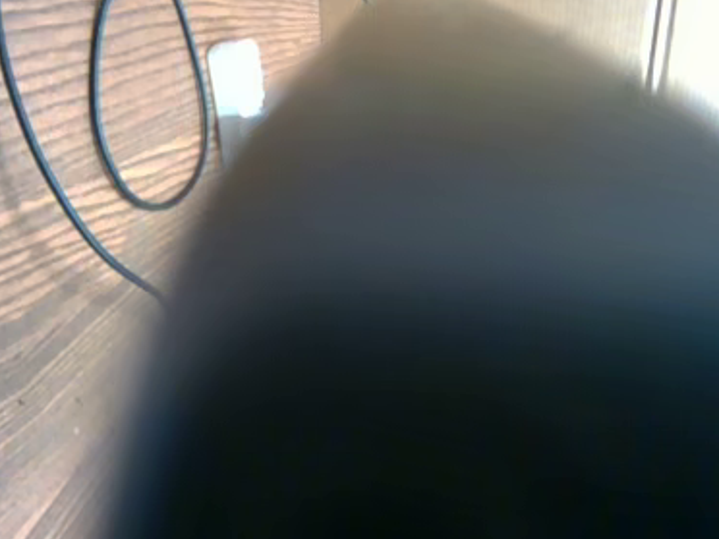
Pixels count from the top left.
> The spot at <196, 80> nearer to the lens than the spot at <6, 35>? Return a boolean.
false
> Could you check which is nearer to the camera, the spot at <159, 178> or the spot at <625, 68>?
the spot at <159, 178>
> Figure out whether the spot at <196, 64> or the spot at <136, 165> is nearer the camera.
the spot at <136, 165>
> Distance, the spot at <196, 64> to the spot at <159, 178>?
109 mm
